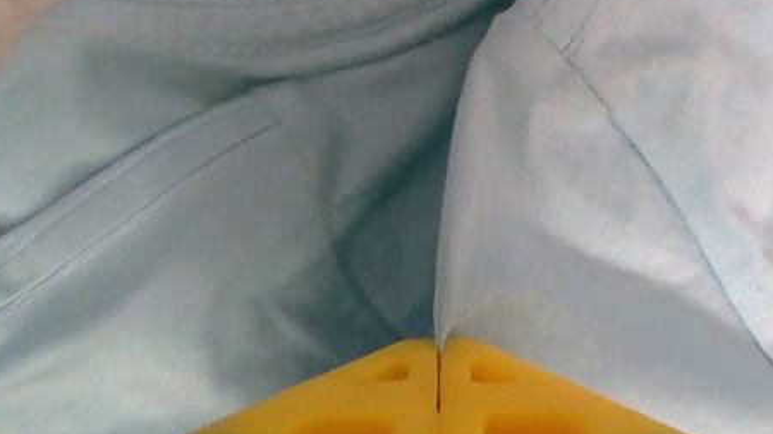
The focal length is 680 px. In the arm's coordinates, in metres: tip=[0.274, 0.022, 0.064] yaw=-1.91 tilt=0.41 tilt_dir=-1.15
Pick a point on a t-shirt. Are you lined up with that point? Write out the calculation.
T-shirt: at (694, 59)
Going straight down, the gripper lands at: (370, 266)
Offset right in the image: about 0.070 m
Offset up in the image: about 0.039 m
Image right, in the arm's axes = (cos(yaw), sin(yaw)) = (cos(-1.91), sin(-1.91)) = (-0.333, -0.943)
Image up, in the arm's axes = (-sin(yaw), cos(yaw)) = (0.943, -0.333)
Move = offset right * image right + offset up * image up = 0.070 * (-0.333, -0.943) + 0.039 * (0.943, -0.333) = (0.013, -0.079) m
New position = tip + move = (0.274, 0.022) + (0.013, -0.079) = (0.287, -0.057) m
Distance to move = sqrt(0.013^2 + (-0.079)^2) = 0.080 m
Lined up (within 0.02 m)? 0.080 >= 0.02, so no
